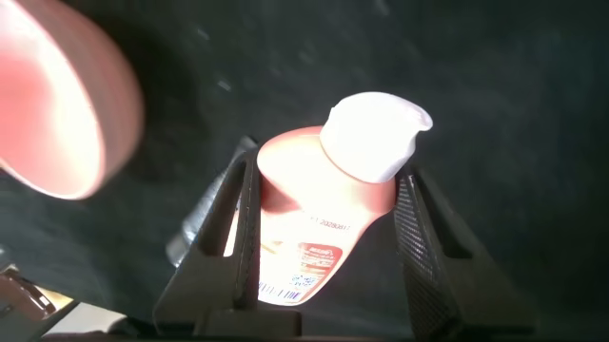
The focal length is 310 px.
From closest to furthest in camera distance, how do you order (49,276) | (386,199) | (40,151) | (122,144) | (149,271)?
1. (386,199)
2. (122,144)
3. (40,151)
4. (149,271)
5. (49,276)

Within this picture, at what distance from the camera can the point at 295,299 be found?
0.156 metres

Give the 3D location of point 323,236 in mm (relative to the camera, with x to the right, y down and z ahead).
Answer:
(8, 24, 122)

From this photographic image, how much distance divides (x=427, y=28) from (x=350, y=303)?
0.763 ft

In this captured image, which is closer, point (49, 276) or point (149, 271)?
point (149, 271)

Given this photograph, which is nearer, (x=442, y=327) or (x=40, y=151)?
(x=442, y=327)

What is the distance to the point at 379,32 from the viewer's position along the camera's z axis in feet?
0.560

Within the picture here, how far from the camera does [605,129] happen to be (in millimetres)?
153

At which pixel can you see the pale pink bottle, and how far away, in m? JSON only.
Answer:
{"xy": [314, 218], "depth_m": 0.117}

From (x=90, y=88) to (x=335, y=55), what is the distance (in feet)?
0.471

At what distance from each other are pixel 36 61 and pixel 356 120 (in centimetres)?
29.1

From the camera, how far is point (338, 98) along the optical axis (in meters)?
0.197

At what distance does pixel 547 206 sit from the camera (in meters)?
0.181

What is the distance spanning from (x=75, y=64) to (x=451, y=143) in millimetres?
220

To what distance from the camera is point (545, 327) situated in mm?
223

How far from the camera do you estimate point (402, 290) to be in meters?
0.254

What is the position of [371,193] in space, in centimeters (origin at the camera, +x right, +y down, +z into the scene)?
(2.5, 0.7, 11.1)

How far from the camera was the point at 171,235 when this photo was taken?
0.336m
